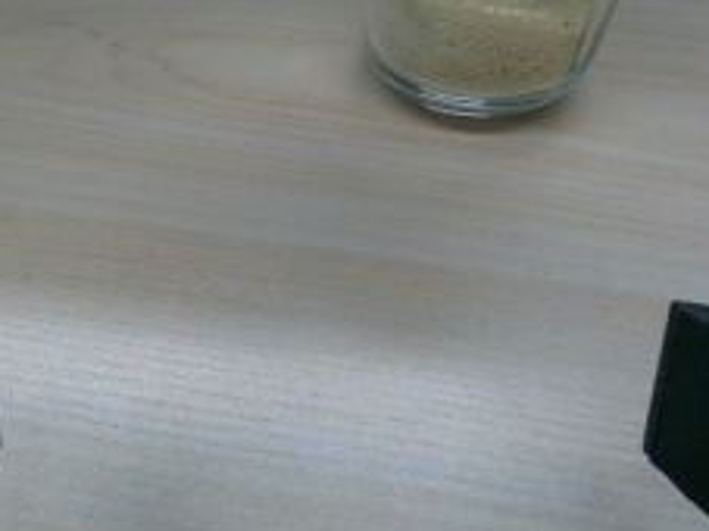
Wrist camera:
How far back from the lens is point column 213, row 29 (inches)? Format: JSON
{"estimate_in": 7}
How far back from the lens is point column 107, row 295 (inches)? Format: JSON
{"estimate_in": 5}
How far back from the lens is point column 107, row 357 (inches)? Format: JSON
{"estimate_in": 5}
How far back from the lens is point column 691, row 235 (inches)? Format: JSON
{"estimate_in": 6}
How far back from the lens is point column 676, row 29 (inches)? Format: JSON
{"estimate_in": 8}
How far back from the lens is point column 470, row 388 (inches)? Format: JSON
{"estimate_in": 5}
